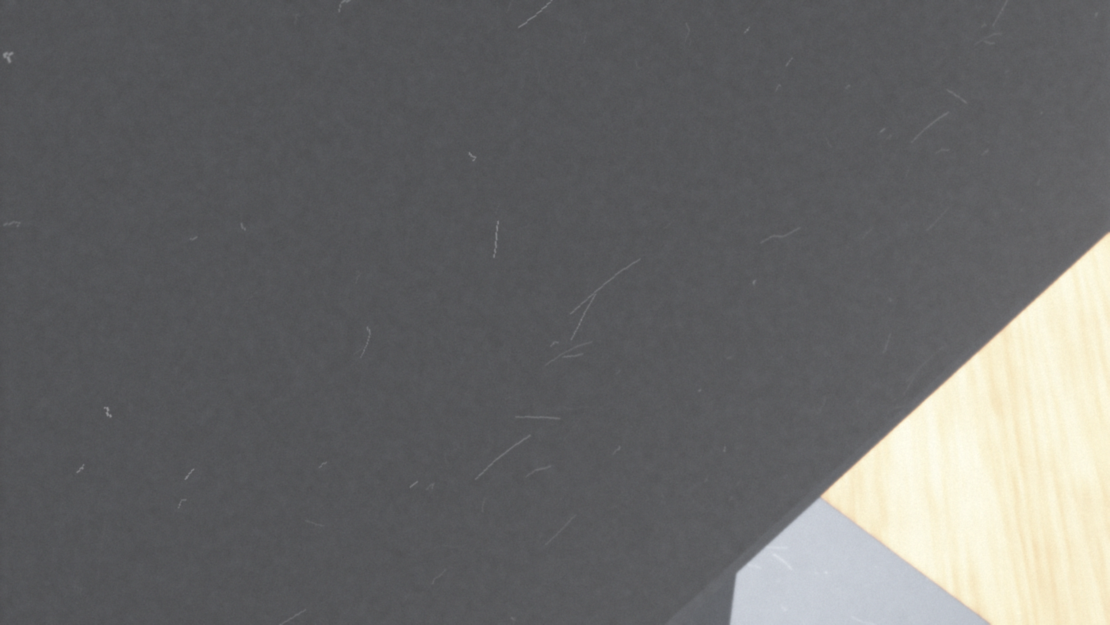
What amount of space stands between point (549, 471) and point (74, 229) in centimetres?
15.8

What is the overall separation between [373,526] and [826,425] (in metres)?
0.200

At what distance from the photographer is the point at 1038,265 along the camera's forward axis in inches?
20.23

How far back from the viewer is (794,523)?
0.572m

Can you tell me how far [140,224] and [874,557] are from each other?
16.51 inches

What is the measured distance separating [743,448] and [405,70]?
0.701 feet

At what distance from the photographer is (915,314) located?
44.8 cm

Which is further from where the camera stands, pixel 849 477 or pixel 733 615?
pixel 849 477

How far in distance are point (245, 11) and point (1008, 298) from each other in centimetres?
37.8

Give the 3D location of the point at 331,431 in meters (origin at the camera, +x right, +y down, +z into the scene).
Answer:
(-0.040, 0.021, 0.258)

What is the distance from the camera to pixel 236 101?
0.199 metres

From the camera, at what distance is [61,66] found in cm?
17.6

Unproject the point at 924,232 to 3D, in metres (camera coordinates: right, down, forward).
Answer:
(0.107, -0.023, 0.415)

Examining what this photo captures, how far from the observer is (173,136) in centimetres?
19.4

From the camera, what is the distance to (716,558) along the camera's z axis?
1.438 feet

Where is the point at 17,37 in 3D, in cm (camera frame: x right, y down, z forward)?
(-6.3, -3.2, 16.9)

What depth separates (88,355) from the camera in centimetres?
20.5

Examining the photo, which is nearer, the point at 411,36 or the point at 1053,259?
the point at 411,36

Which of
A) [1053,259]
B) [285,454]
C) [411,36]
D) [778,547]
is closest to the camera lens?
[411,36]

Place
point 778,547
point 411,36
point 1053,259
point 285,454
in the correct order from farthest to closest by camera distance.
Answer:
point 778,547 → point 1053,259 → point 285,454 → point 411,36

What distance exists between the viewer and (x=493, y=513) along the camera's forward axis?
31.9 cm

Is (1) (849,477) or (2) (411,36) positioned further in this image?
(1) (849,477)

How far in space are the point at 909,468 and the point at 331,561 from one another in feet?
1.225
